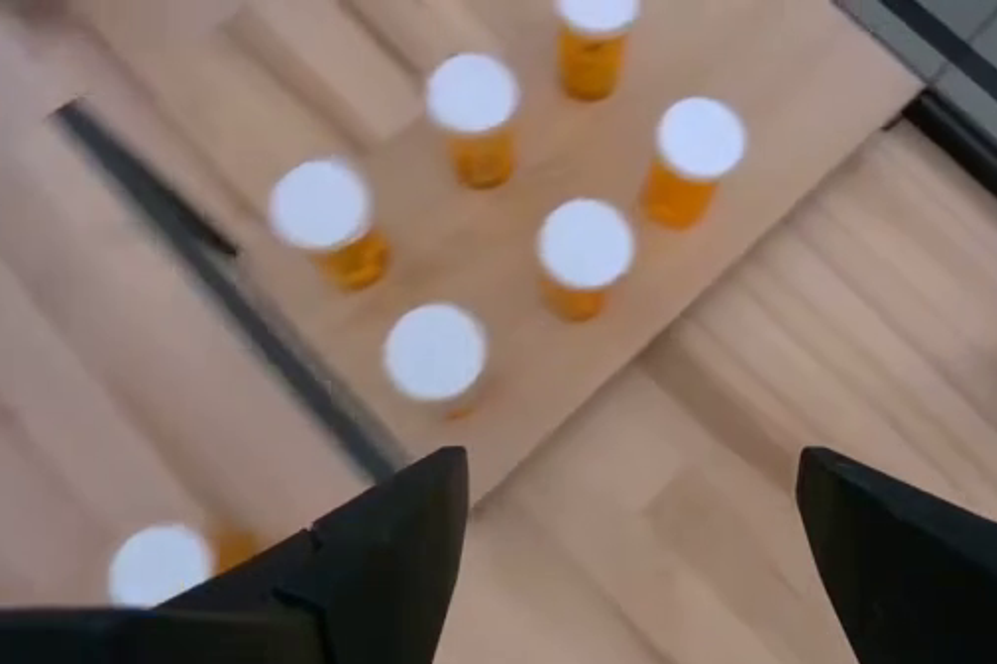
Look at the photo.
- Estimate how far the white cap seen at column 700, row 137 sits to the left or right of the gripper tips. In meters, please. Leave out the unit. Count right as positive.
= 0.050
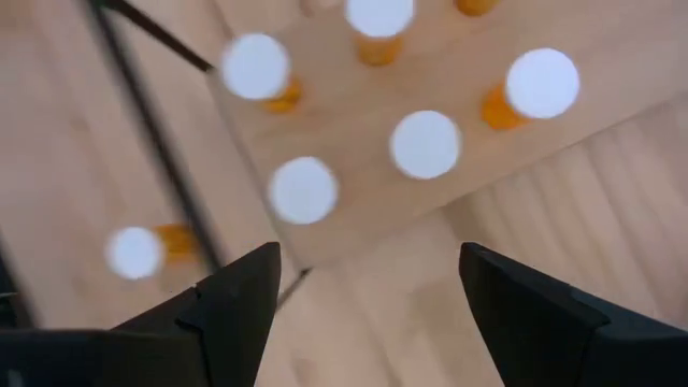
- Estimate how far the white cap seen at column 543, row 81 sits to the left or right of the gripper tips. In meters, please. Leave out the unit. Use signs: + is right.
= 0.119
